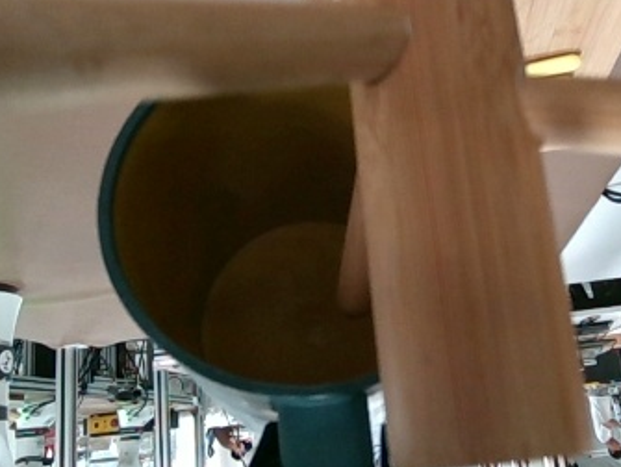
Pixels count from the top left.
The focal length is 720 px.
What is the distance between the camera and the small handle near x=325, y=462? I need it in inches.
5.2 in
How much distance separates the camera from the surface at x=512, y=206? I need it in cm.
8.3 cm
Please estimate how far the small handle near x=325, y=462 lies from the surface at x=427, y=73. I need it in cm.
7.6 cm
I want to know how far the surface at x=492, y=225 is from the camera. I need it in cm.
8.3 cm
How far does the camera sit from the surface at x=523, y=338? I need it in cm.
8.0 cm
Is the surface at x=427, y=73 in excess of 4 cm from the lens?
yes
